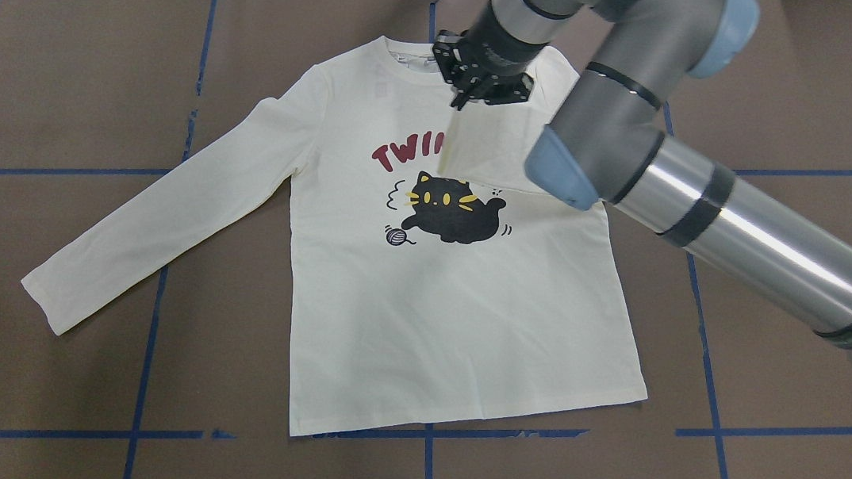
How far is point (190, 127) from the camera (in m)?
0.928
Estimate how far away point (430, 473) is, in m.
0.740
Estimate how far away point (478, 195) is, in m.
0.885
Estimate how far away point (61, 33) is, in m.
0.983
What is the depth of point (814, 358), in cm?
79.8
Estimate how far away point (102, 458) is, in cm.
74.0
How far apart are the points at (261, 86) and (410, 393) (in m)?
0.578
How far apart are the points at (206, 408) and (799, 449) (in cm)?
81.6
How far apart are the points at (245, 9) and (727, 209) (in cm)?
89.5
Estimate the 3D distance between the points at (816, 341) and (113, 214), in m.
1.079
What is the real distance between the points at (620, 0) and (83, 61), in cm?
93.9
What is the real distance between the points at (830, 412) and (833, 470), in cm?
7.6
